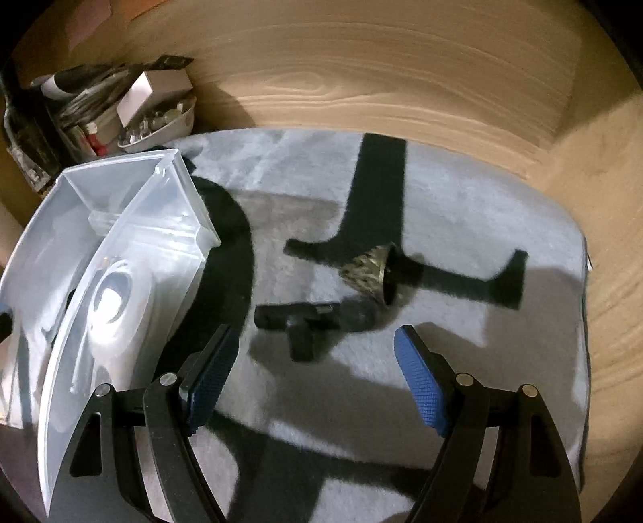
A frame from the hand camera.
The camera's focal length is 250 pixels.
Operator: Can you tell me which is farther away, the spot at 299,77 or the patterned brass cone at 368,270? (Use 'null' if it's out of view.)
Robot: the spot at 299,77
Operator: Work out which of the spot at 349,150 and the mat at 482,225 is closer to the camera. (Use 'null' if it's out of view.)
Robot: the mat at 482,225
